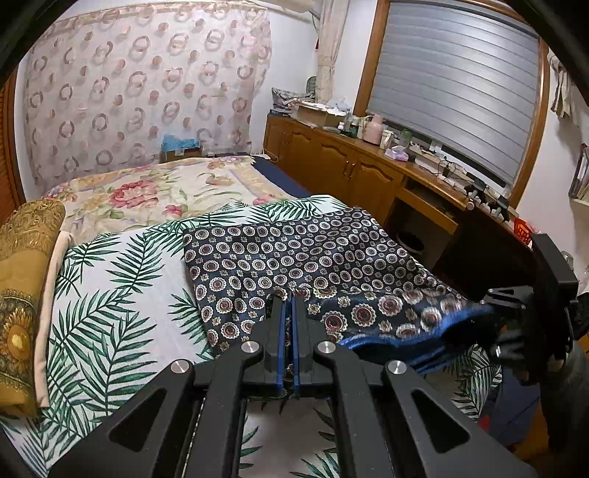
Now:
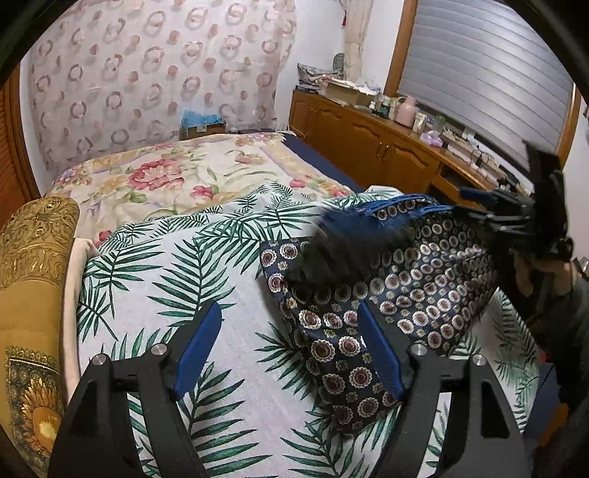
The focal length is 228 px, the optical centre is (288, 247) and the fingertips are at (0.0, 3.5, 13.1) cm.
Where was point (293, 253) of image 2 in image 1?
[205, 235]
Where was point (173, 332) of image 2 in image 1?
[117, 292]
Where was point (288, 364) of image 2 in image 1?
[190, 317]
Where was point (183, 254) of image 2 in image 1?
[134, 243]
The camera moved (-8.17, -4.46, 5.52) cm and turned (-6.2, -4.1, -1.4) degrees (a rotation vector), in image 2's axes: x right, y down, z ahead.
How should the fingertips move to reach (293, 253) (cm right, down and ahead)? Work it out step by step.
In image 1: (205, 235)
Lens distortion: too large to triangulate
Depth by eye ≈ 19.8 cm
Right of the camera = (x − centre x) × depth / focal length = (293 − 288) × 19.8 / 228 = 0.4 cm
Down from the camera = (y − centre y) × depth / focal length = (253 − 247) × 19.8 / 228 = 0.5 cm
Offset = (right, down, depth) − fingertips = (0.4, 0.5, 19.8) − (0.0, 3.5, 13.1) = (0.4, -3.0, 6.7) cm
Is that point where the fingertips would close? no
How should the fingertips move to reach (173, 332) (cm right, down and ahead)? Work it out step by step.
In image 1: (117, 292)
Lens distortion: significant, but it mostly cancels in the depth
Without the rotation = (117, 292) rotated by (6.2, 4.1, 1.4) degrees = (143, 262)
Parallax in y = 262 − 332 = -70 px
Pixels from centre = 262 − 247 = 15 px
Depth = (focal length × move down − pixels from centre × move ahead) / parallax = (228 × (-4.46) − 15 × 5.52) / (-70) = (-1016.88 − 82.8) / (-70) = -1099.68 / (-70) = 15.7 cm
Right of the camera ≈ -9.2 cm
Down from the camera ≈ 6.8 cm
Offset = (right, down, depth) − fingertips = (-9.2, 6.8, 15.7) − (0.0, 3.5, 13.1) = (-9.2, 3.3, 2.6) cm
Is that point where the fingertips would close? no
